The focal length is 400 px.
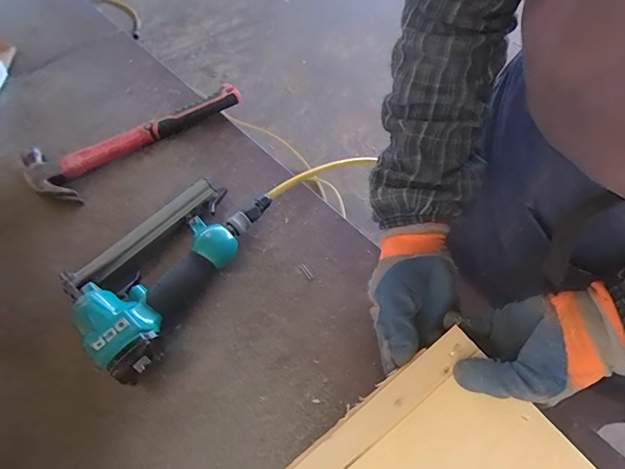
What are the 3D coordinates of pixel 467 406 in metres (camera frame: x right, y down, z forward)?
(0.139, 0.154, 0.356)

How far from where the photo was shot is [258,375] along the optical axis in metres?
0.43

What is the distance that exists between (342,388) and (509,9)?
39.7 centimetres

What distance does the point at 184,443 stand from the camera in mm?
408

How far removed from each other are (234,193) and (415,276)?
0.919 ft

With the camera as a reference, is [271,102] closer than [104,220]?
No

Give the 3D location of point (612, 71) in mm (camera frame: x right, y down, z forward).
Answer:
(181, -98, 240)

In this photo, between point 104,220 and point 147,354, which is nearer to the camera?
point 147,354

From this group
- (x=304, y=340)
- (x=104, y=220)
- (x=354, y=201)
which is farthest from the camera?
(x=354, y=201)

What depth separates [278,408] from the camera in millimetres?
415

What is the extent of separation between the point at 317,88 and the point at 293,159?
44.7 centimetres

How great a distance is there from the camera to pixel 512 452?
339mm

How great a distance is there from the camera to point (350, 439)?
355 millimetres

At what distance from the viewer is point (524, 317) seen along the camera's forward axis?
1.246 ft

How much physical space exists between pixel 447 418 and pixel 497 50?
1.144 feet

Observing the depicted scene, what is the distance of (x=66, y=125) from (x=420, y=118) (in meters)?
0.58

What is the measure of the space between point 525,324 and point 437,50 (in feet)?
0.88

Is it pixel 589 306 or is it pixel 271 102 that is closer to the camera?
pixel 589 306

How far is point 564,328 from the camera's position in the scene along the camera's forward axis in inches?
12.94

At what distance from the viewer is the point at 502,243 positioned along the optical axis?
528mm

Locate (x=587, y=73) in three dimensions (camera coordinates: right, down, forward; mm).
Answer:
(176, -103, 255)

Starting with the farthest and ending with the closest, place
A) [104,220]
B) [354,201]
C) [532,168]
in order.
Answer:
[354,201] > [104,220] > [532,168]

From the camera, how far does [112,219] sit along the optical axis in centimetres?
55.7
